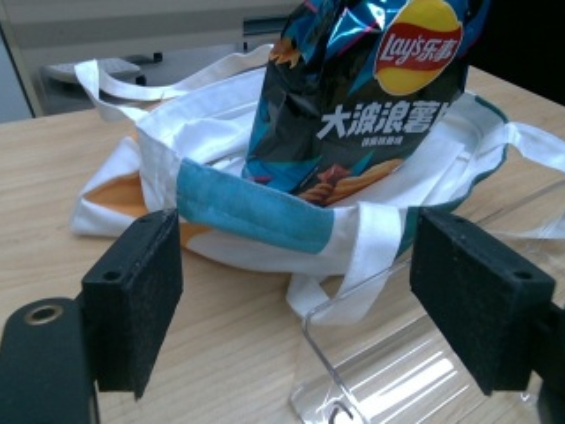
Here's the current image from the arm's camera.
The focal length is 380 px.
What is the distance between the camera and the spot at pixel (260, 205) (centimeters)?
21.2 centimeters.
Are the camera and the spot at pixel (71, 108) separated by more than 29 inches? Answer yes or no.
Yes.
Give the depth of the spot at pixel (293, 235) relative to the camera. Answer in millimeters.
Looks like 216 millimeters.
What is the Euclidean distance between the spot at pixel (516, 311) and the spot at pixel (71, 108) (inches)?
Estimated: 76.3 inches.
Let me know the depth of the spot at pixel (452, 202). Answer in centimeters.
It's 24.4 centimeters away.
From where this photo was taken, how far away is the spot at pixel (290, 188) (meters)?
Depth: 0.280 meters.
